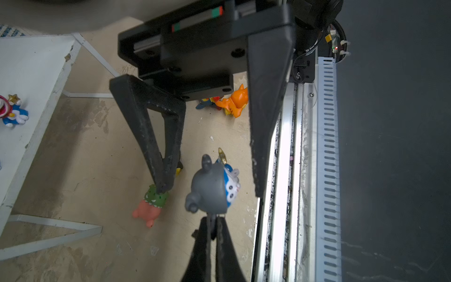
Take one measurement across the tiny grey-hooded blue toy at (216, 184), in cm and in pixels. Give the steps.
Actual span ≈ 2.8 cm
Edge pixels: (194, 175), (236, 194)
Span in pixels = √((236 - 194)² + (194 - 175)²) = 46 px
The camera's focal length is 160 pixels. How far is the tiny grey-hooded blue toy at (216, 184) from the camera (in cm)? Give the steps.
Distance from the camera = focal length · actual span / span in pixels = 160 · 2.8 / 46 = 9.7 cm
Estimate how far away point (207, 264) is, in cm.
6.1
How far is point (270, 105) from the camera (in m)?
0.08
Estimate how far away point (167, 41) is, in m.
0.09
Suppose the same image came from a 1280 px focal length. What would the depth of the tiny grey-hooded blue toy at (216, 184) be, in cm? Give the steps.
Distance from the camera = focal length · actual span / span in pixels = 1280 · 2.8 / 46 = 77.9 cm
